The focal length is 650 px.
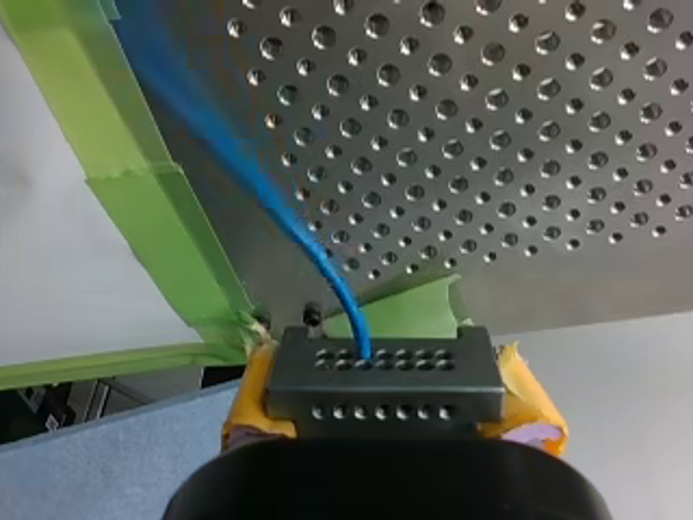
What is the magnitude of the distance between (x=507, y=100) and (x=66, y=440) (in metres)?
0.322

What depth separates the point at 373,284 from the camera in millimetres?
344

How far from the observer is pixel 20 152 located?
0.949 feet

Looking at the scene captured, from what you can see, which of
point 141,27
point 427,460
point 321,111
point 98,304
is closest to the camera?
point 427,460

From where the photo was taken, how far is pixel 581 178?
0.947ft

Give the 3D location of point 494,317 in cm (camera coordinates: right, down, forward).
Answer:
(8.3, 3.2, 36.2)

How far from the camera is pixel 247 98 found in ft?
0.867

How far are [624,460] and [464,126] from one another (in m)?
0.570

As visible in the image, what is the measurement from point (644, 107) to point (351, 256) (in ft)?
0.486

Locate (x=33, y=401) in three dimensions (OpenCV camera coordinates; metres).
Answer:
(-0.418, 0.190, 0.890)

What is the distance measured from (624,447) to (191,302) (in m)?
0.537

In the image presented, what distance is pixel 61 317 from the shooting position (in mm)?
376

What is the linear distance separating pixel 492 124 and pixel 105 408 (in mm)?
866

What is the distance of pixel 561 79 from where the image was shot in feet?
0.832

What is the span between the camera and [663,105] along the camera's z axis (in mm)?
261

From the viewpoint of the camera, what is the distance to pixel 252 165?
0.289 metres

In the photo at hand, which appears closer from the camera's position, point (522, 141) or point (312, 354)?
point (312, 354)

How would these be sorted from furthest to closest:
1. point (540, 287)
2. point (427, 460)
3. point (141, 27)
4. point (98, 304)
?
point (98, 304) > point (540, 287) > point (141, 27) > point (427, 460)

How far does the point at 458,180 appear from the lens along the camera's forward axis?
0.972ft

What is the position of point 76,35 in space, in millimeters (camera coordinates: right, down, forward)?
(-99, -82, 248)

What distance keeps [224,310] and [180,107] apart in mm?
130

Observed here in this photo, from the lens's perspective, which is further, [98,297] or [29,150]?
[98,297]

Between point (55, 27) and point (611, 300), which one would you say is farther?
point (611, 300)
